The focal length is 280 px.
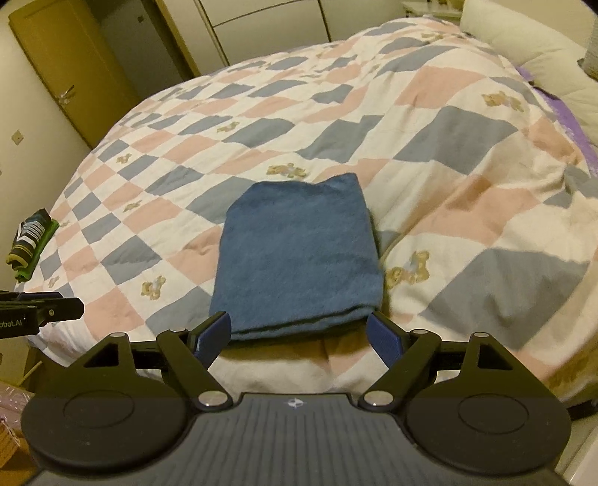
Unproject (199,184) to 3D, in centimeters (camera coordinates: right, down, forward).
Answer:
(-23.2, -16.9, 64.3)

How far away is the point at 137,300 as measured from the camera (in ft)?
1.582

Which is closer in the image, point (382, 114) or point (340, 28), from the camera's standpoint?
point (382, 114)

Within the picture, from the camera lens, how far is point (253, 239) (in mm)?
420

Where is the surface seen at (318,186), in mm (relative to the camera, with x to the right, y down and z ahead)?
(37, -102, 416)

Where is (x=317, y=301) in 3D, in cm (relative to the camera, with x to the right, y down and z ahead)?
(2.9, 5.8, 33.0)

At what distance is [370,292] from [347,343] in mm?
72

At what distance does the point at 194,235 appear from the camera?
531 millimetres

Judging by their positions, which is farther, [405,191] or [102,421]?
[405,191]

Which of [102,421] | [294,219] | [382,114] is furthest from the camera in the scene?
[382,114]

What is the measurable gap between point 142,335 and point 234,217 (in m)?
0.268

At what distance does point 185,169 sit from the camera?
723 millimetres

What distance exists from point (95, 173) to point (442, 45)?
1291mm

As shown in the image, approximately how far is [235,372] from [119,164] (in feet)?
3.143

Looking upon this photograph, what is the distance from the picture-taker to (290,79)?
0.875 metres

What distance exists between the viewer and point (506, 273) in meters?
0.250

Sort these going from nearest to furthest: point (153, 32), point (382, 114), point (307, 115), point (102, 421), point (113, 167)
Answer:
point (102, 421) < point (382, 114) < point (307, 115) < point (113, 167) < point (153, 32)

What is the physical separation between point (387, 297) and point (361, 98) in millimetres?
482

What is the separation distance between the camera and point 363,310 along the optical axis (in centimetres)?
29.0

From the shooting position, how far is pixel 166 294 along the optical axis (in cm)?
46.6

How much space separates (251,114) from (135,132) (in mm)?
617

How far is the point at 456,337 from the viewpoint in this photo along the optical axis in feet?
0.874

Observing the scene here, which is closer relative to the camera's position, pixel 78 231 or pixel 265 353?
pixel 265 353
